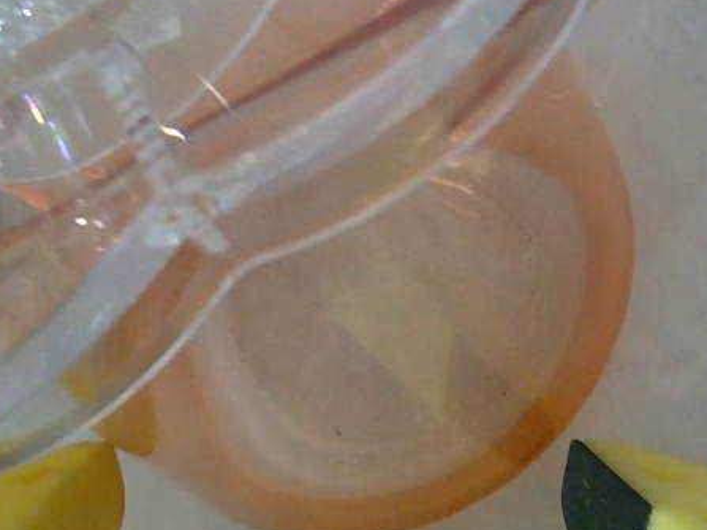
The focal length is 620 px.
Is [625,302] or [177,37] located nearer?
[625,302]

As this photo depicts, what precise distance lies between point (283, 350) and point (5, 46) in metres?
0.156

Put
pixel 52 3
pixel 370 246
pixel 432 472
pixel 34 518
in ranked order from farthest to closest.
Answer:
pixel 52 3 → pixel 370 246 → pixel 432 472 → pixel 34 518

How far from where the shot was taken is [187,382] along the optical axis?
13.7 cm

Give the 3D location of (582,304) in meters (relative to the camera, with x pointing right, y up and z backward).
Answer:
(0.042, -0.007, -0.116)

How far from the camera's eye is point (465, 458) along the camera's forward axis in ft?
0.368

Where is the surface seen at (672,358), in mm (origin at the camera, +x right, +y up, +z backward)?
(54, -16, -107)

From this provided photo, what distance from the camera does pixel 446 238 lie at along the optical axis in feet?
0.428

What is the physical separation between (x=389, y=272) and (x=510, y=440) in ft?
0.134

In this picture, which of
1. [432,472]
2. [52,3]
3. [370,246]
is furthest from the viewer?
[52,3]

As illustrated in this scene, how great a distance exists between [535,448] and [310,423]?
0.140ft

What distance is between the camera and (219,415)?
0.132m

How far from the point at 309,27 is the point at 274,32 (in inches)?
0.44

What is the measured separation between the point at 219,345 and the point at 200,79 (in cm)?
8.0

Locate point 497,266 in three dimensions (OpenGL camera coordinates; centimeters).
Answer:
(2.8, 0.0, -12.4)

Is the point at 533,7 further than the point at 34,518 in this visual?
Yes

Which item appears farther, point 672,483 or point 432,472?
point 432,472

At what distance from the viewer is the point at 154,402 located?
138 millimetres

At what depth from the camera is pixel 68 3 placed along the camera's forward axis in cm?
20.3

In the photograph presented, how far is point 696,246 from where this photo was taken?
0.113m

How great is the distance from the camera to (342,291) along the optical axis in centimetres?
13.4

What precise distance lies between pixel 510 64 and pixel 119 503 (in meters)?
0.120

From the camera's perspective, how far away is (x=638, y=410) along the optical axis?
4.16 inches
